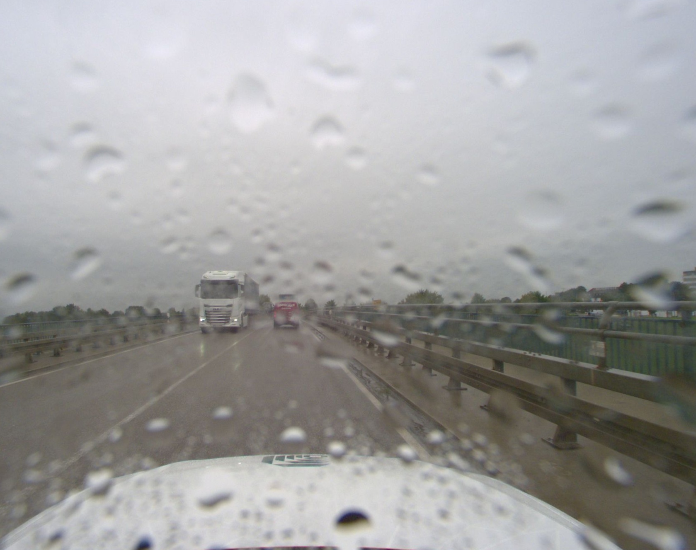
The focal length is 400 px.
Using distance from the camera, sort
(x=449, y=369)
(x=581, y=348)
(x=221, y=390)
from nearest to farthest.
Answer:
(x=449, y=369), (x=221, y=390), (x=581, y=348)

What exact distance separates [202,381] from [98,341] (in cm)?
889

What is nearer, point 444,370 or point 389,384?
point 444,370

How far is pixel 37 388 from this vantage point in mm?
6691

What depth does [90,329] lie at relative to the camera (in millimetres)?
12987

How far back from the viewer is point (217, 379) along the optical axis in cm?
777

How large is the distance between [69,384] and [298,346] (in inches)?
311

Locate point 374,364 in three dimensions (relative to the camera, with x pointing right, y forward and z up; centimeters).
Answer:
(56, 939, -204)

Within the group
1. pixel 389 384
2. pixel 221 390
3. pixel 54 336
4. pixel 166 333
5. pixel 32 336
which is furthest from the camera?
pixel 166 333

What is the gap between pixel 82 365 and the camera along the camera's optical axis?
9.45m

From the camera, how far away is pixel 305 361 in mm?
10248

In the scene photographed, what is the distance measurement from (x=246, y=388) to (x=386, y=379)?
8.61 feet

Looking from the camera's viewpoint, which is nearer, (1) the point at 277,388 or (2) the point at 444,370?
(2) the point at 444,370

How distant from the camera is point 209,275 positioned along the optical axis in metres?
24.2

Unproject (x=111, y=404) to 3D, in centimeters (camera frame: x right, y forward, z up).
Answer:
(-369, 568, -198)

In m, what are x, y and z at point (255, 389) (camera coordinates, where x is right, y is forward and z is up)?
(-1.68, 6.96, -2.03)

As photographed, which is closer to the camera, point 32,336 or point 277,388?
point 277,388

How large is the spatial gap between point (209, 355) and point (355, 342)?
17.5ft

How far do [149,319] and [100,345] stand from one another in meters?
7.97

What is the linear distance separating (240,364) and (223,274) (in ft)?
51.3

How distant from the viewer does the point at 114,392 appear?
21.0 feet

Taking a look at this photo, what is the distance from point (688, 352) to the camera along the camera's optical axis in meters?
6.00

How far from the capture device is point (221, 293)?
24.0 metres
